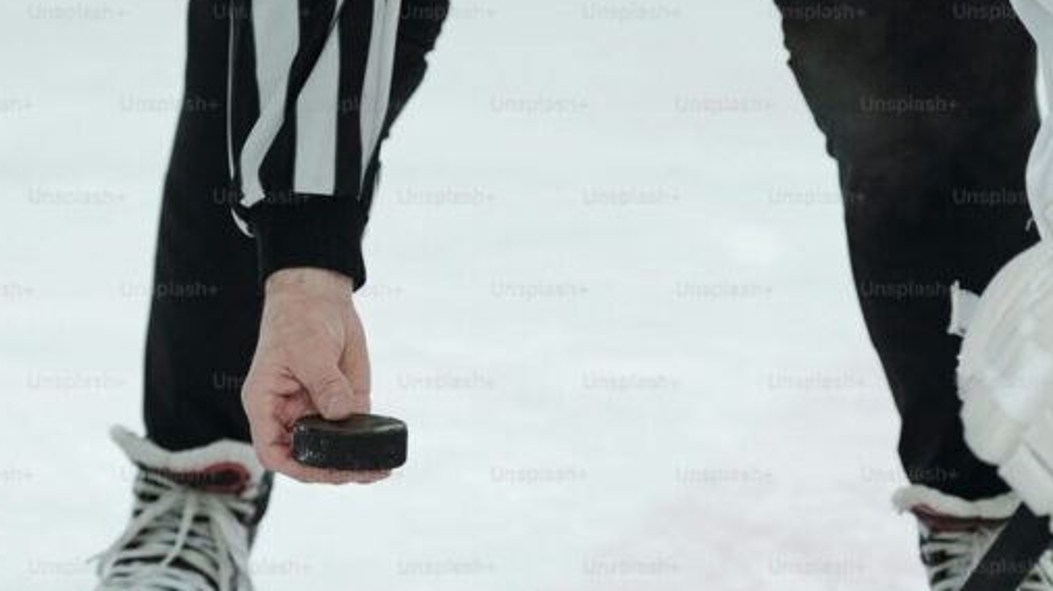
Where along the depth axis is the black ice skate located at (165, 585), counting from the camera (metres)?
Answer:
2.592 metres.
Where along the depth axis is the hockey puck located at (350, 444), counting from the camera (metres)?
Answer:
2.176 metres.
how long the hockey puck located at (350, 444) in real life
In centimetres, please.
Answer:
7.9 centimetres.
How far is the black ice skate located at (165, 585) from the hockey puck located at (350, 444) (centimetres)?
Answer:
45.7 centimetres.
